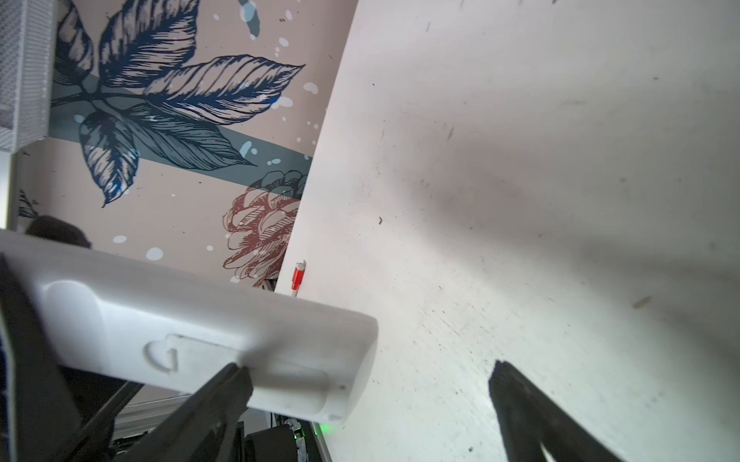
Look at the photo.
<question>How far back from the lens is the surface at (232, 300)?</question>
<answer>I'd say 9.5 cm.</answer>
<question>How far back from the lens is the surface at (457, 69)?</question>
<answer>I'd say 22.6 cm.</answer>
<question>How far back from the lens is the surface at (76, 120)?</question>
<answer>I'd say 35.5 cm.</answer>
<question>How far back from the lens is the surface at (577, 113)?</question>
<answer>I'd say 15.0 cm.</answer>
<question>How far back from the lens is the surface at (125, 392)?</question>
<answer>I'd say 12.8 cm.</answer>
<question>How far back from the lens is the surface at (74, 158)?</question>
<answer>I'd say 36.7 cm.</answer>
